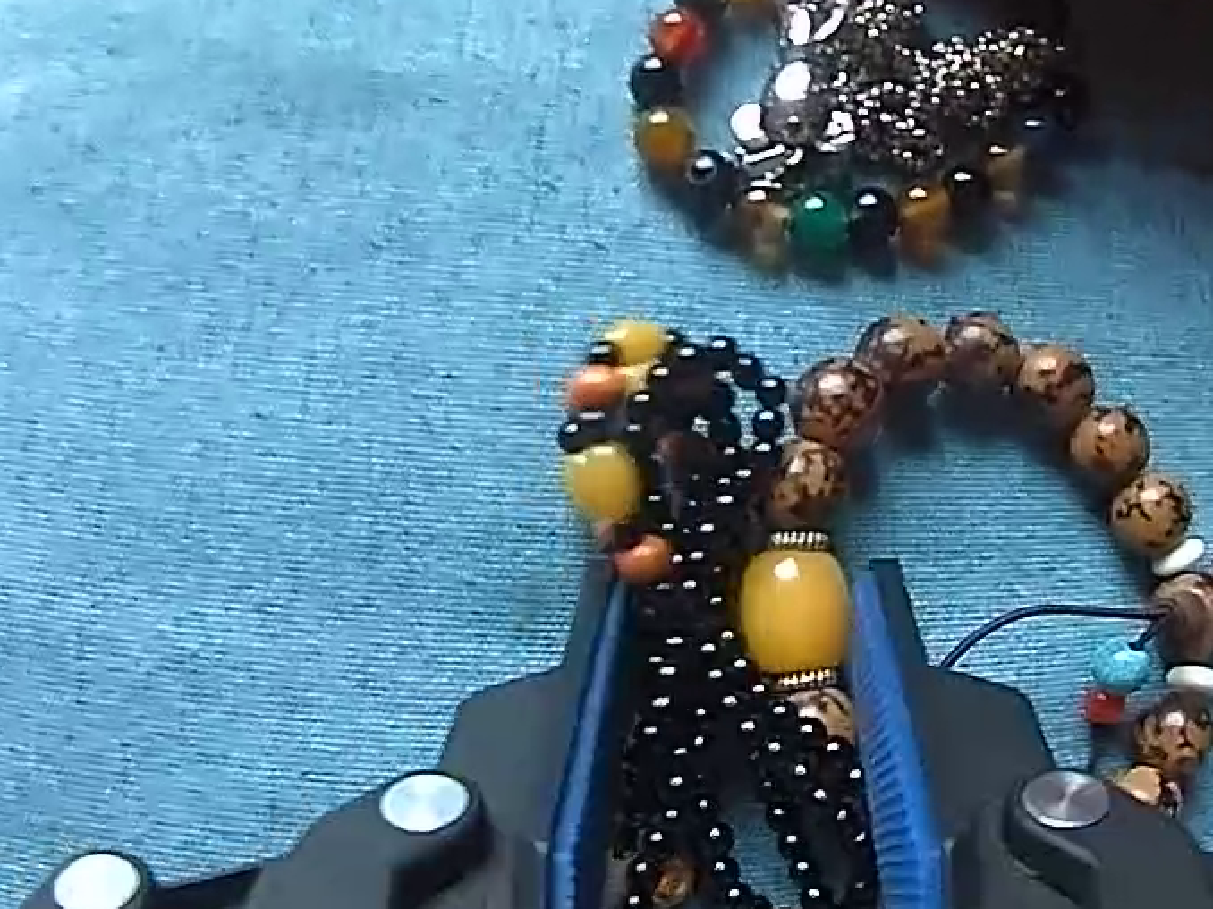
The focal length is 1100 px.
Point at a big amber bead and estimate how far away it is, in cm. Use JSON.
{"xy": [795, 591], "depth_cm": 11.6}
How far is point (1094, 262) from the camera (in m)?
0.158
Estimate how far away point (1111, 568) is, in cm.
14.3
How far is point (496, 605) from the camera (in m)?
0.121
